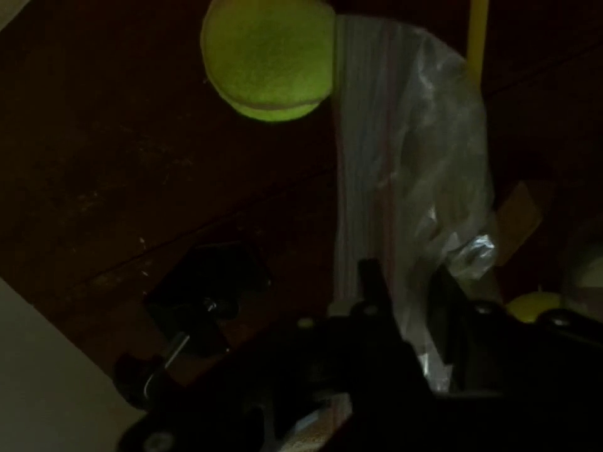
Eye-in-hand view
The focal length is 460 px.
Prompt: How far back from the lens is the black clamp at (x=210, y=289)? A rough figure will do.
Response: 0.32 meters

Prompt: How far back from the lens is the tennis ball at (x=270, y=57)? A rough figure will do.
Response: 0.18 meters

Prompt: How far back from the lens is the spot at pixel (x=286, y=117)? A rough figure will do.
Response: 0.20 meters

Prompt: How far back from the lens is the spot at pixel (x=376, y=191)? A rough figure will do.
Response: 0.16 meters

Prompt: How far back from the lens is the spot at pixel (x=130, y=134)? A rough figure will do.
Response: 0.32 meters

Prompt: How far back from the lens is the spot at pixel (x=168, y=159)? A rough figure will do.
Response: 0.32 meters

